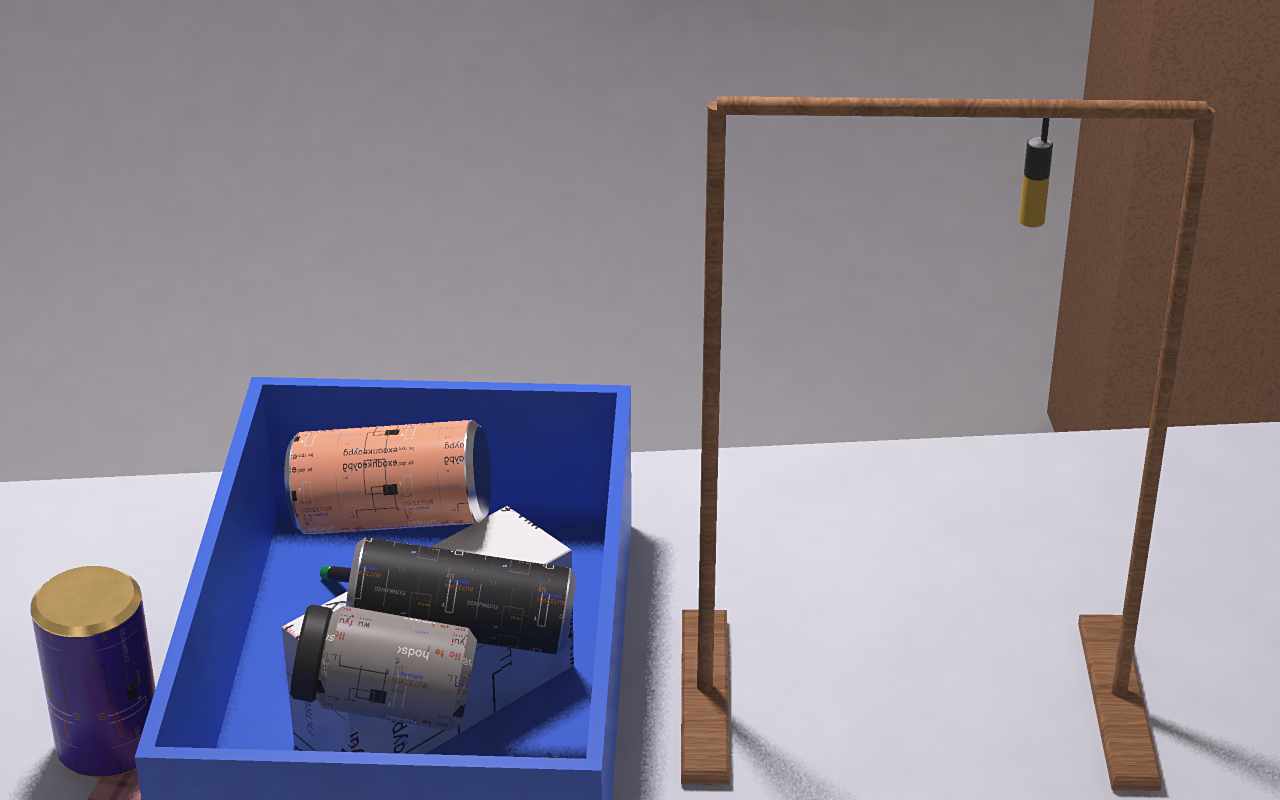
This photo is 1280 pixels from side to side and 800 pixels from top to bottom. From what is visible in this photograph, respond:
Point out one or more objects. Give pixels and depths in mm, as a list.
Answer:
- can (94,667): 1460 mm

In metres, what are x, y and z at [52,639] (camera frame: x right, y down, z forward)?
(-0.350, 0.143, 1.451)

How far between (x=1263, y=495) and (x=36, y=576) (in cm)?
87.1

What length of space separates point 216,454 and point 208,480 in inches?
50.93

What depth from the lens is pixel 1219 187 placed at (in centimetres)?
268.8

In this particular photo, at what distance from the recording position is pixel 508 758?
1355 mm

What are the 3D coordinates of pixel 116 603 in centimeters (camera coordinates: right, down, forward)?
(-31.4, 12.2, 146.4)

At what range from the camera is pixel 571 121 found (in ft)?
12.40

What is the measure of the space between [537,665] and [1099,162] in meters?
1.44

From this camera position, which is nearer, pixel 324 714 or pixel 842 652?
pixel 324 714

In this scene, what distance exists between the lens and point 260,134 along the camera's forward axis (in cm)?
374.2

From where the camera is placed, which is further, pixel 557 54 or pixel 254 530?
pixel 557 54

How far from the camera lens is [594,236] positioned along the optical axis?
3.49m

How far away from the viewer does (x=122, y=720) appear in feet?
4.89

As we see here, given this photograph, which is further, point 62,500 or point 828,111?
point 62,500

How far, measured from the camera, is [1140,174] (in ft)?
8.76

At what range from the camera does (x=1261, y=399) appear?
2857 millimetres

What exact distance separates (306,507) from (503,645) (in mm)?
169
